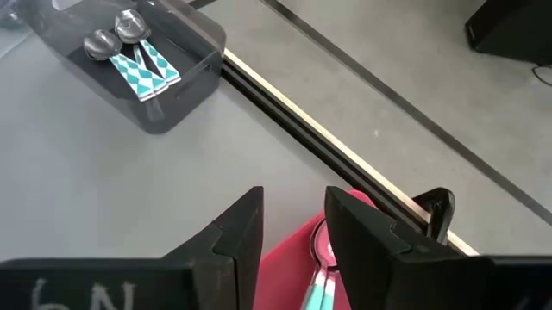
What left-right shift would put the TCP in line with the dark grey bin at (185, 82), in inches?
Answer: From here, 4 in to the left.
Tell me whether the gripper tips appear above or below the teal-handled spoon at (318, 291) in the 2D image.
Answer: In the 2D image, the gripper tips are above the teal-handled spoon at (318, 291).
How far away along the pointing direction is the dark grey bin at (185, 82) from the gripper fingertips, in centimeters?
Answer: Roughly 20 cm ahead of the tips.
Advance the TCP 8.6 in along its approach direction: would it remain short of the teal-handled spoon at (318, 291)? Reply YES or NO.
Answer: NO
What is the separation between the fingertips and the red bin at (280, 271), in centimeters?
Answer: Looks like 21 cm.
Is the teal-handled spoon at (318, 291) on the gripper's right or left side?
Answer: Going by the photo, right.
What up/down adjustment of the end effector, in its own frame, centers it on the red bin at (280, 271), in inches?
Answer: It's 6 in down.
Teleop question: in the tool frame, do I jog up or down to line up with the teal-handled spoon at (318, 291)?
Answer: Go down.
